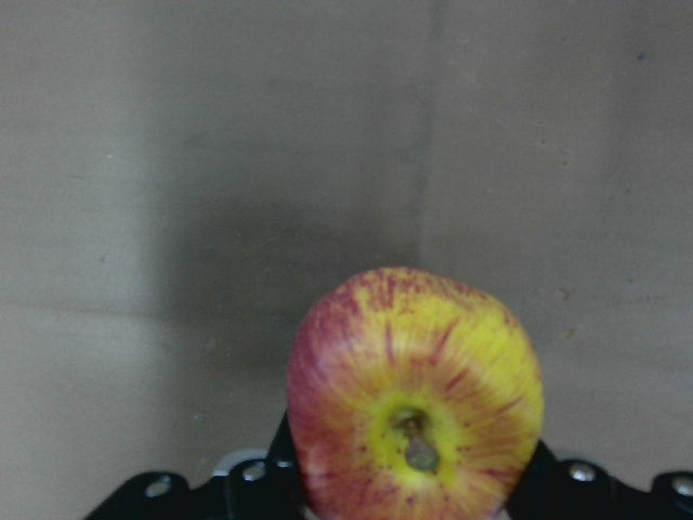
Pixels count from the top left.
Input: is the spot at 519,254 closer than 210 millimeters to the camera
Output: yes
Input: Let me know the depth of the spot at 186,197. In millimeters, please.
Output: Somewhere near 160 millimeters.
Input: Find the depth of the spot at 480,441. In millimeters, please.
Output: 111 millimeters.
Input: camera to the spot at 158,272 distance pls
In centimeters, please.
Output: Approximately 16.6 centimeters.
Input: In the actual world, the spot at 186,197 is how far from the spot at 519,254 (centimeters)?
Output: Around 10.7 centimeters, point to point.
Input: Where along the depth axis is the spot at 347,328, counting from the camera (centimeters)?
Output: Roughly 11.4 centimeters from the viewpoint.
